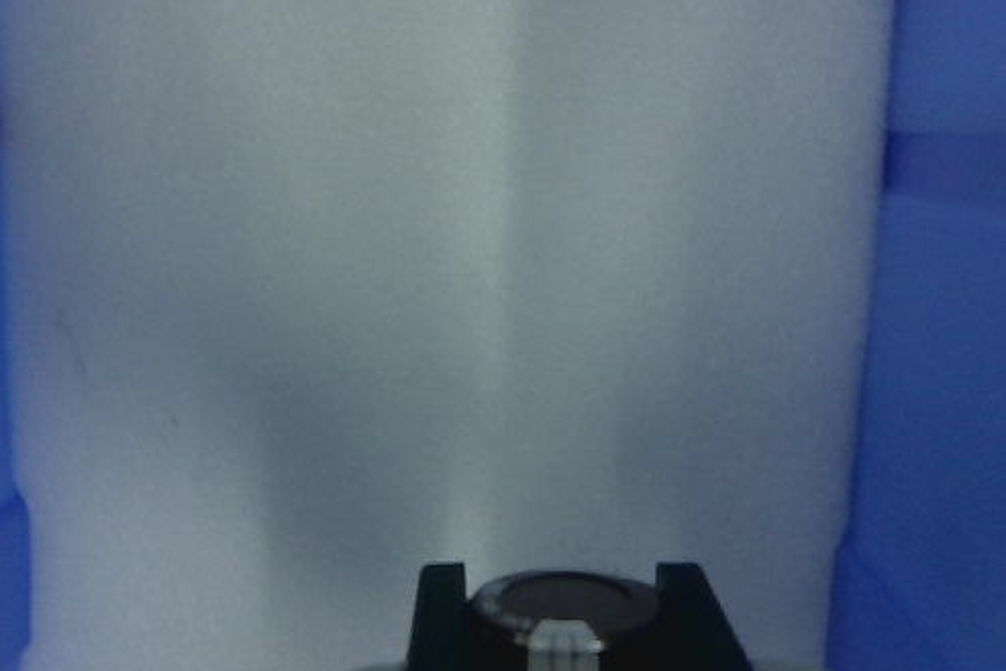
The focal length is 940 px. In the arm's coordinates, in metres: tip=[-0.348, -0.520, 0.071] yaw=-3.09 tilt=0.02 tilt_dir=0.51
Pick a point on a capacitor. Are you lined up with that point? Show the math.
Capacitor: pixel (564, 657)
Spot straight below the gripper: (561, 621)
Offset right in the picture ≈ -0.001 m
Offset up in the picture ≈ 0.012 m, after correcting for the viewing angle (in raw pixels, the point is below the landing spot)
Picture right, in the arm's axes = (cos(yaw), sin(yaw)) = (cos(-3.09), sin(-3.09)) = (-0.999, -0.052)
Picture up, in the arm's axes = (-sin(yaw), cos(yaw)) = (0.052, -0.999)
Move = offset right × picture right + offset up × picture up = -0.001 × (-0.999, -0.052) + 0.012 × (0.052, -0.999) = (0.002, -0.012) m
New position = tip + move = (-0.348, -0.520) + (0.002, -0.012) = (-0.346, -0.532) m
Distance to move = √(0.002² + (-0.012)²) = 0.012 m
Lined up (within 0.02 m)? 0.012 < 0.02, so yes
